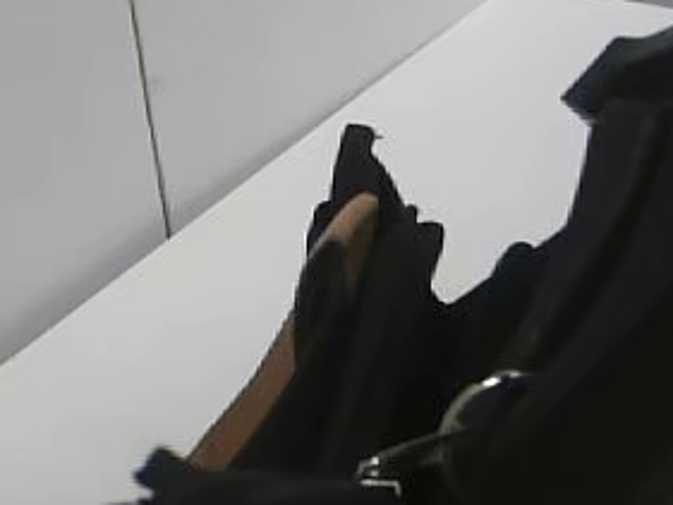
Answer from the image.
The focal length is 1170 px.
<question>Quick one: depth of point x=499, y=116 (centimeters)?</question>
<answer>70.8 centimeters.</answer>
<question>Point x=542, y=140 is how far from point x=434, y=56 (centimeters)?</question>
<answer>12.3 centimeters.</answer>
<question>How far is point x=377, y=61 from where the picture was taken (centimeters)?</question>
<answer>76.1 centimeters.</answer>
